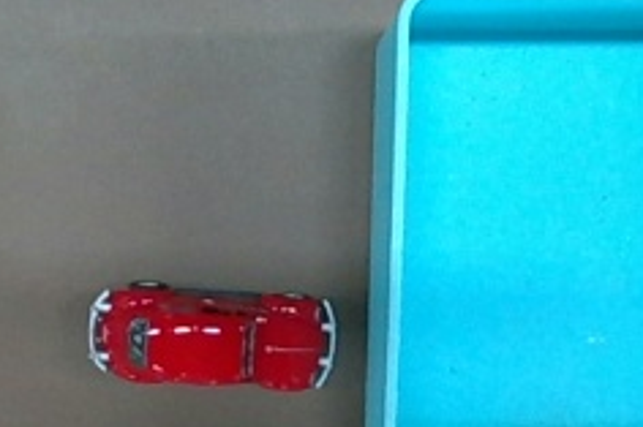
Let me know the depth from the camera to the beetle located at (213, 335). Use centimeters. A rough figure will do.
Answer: About 47 centimeters from the camera.
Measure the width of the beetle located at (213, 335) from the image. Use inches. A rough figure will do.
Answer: Just about 2 inches.
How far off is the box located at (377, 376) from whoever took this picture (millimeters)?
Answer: Looks like 471 millimeters.
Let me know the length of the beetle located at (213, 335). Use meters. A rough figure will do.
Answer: It measures roughly 0.11 meters.
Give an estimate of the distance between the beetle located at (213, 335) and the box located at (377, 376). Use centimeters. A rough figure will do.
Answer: Somewhere around 8 centimeters.
